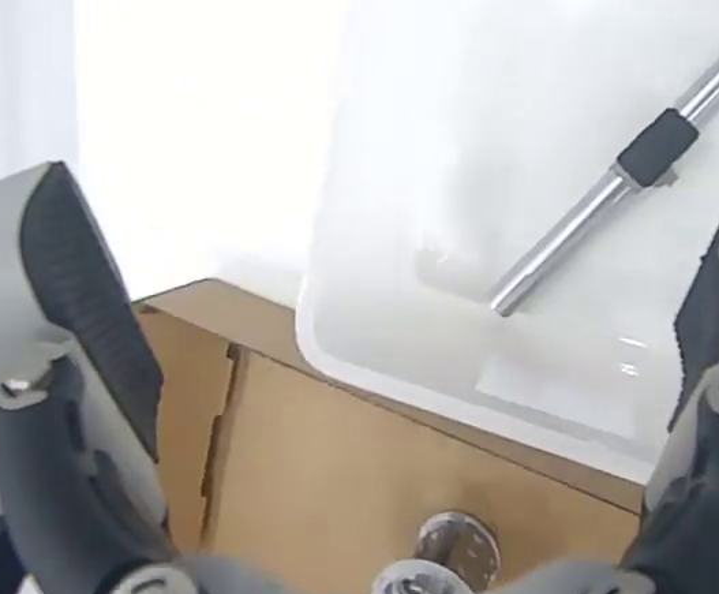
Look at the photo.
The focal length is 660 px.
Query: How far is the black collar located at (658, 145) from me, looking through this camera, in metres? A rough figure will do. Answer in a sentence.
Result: Along the camera's viewing axis, the black collar located at (658, 145) is 0.26 m out.
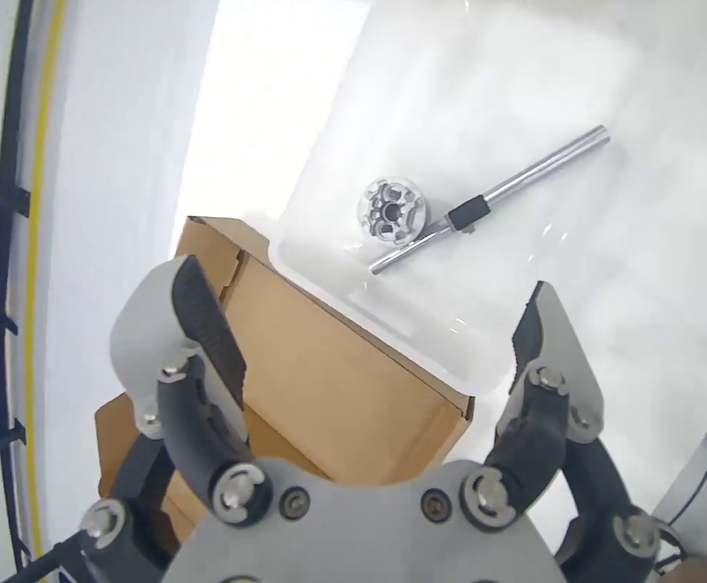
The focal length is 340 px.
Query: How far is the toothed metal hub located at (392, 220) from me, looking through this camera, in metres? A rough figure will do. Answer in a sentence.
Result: Along the camera's viewing axis, the toothed metal hub located at (392, 220) is 0.27 m out.
